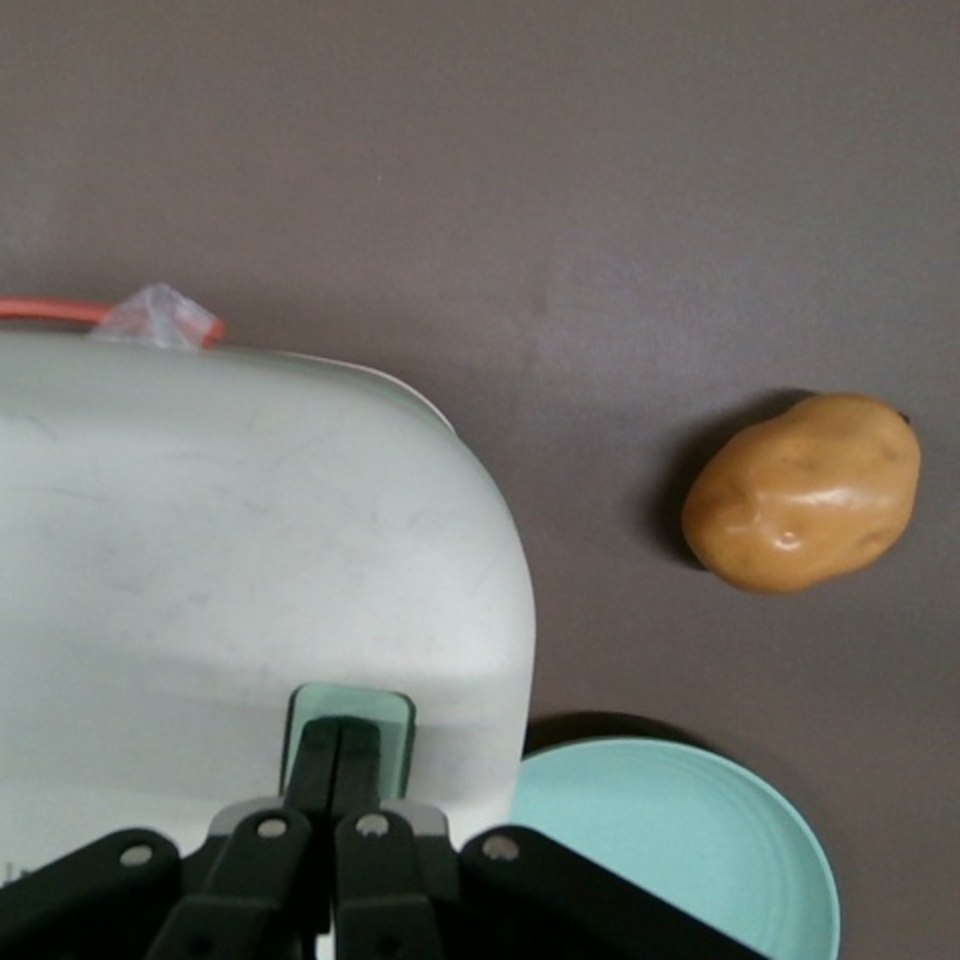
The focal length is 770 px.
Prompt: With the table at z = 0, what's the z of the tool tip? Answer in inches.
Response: Around 7.4 inches.

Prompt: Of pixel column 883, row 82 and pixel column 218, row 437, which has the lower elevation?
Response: Pixel column 883, row 82.

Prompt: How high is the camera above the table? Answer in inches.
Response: Around 13.0 inches.

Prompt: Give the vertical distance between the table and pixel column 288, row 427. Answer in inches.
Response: Around 7.0 inches.

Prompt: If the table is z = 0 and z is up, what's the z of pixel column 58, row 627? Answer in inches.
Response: Around 7.4 inches.

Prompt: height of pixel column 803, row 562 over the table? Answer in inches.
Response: Around 2.1 inches.

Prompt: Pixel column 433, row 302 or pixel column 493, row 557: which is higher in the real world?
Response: Pixel column 493, row 557.

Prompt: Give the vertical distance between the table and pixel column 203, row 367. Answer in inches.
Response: Around 6.6 inches.

